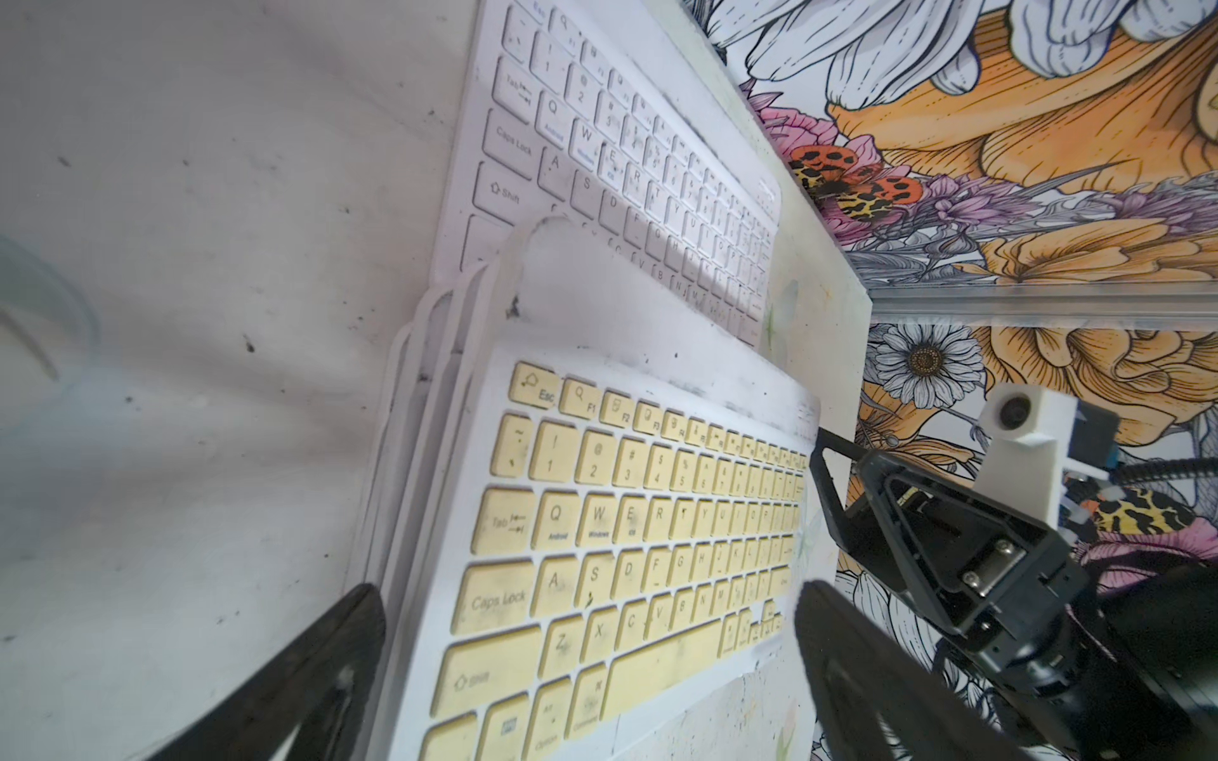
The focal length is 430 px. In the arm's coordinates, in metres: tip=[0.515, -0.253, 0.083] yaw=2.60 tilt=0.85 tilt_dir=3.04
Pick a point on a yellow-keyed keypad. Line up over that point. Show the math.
Yellow-keyed keypad: pixel (625, 526)
Spot straight below the gripper: (544, 573)
Gap right in the image ≈ 0.031 m
Gap up in the image ≈ 0.000 m
Image right, in the arm's axes = (cos(yaw), sin(yaw)) = (cos(2.60), sin(2.60)) = (-0.857, 0.516)
Image up, in the arm's axes = (-sin(yaw), cos(yaw)) = (-0.516, -0.857)
Move = gap right × image right + gap up × image up = 0.031 × (-0.857, 0.516) + 0.000 × (-0.516, -0.857) = (-0.027, 0.016) m
New position = tip + move = (0.515, -0.253) + (-0.027, 0.016) = (0.488, -0.237) m
Length of the move = √((-0.027)² + 0.016²) = 0.031 m
Lined up already (within 0.02 m)? 0.031 ≥ 0.02, so no
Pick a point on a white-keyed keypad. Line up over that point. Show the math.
White-keyed keypad: pixel (625, 166)
Spot straight below the gripper: (544, 573)
Gap right in the image ≈ 0.091 m
Gap up in the image ≈ 0.120 m
Image right, in the arm's axes = (cos(yaw), sin(yaw)) = (cos(2.60), sin(2.60)) = (-0.857, 0.516)
Image up, in the arm's axes = (-sin(yaw), cos(yaw)) = (-0.516, -0.857)
Move = gap right × image right + gap up × image up = 0.091 × (-0.857, 0.516) + 0.120 × (-0.516, -0.857) = (-0.140, -0.056) m
New position = tip + move = (0.515, -0.253) + (-0.140, -0.056) = (0.375, -0.309) m
Length of the move = √((-0.140)² + (-0.056)²) = 0.151 m
Lined up already (within 0.02 m)? 0.151 ≥ 0.02, so no
